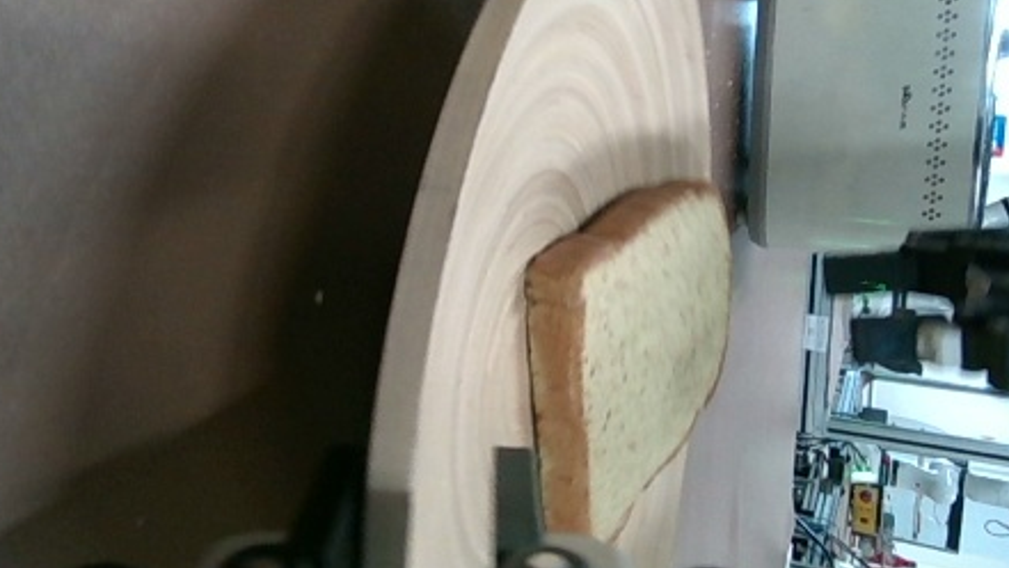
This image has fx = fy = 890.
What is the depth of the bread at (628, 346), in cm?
31.2
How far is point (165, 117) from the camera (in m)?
0.162
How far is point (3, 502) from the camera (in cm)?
13.7
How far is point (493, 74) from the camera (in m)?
0.168
